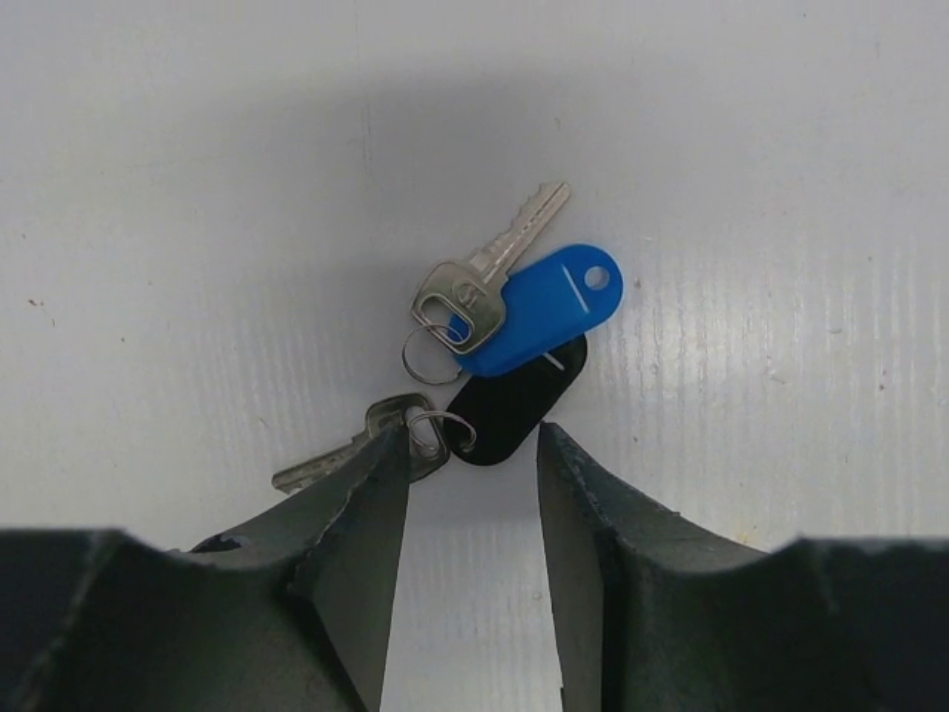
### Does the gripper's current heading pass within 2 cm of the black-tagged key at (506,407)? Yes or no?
Yes

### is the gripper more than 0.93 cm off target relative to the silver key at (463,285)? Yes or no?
Yes

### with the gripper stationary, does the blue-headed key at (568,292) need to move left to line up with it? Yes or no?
Yes

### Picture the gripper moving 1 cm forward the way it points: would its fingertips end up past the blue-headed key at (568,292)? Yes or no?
No

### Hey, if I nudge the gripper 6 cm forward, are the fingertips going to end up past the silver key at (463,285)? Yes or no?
Yes

